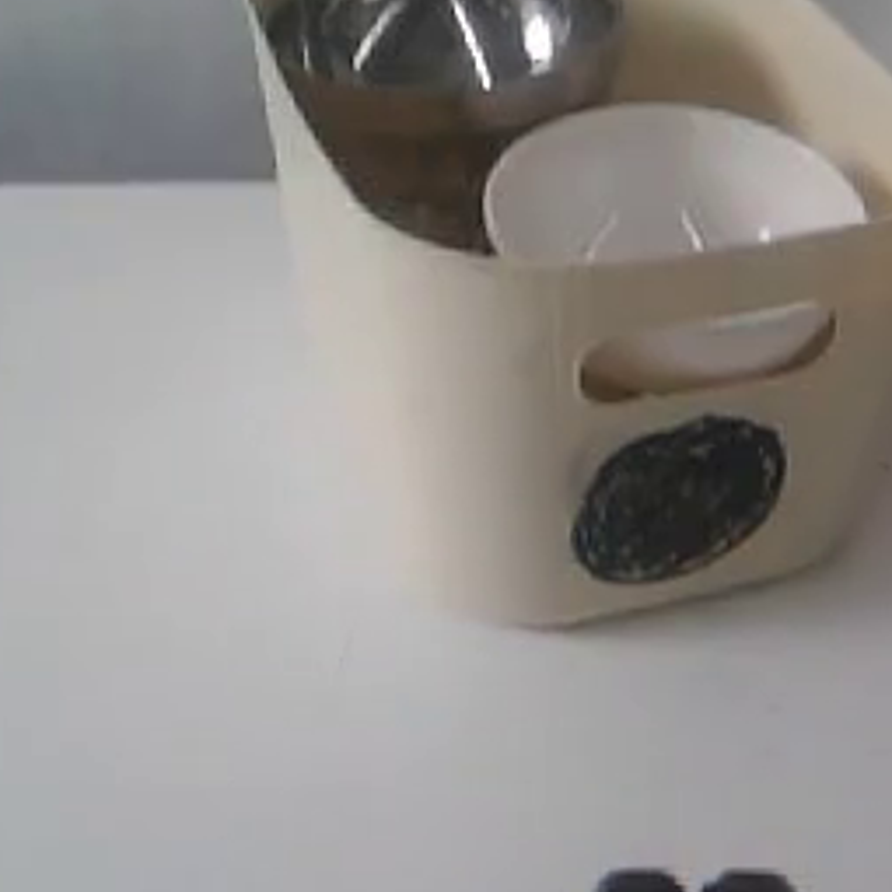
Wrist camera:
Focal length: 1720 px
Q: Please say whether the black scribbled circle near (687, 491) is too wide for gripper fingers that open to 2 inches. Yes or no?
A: Yes.
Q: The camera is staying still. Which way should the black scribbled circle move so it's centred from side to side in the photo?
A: left
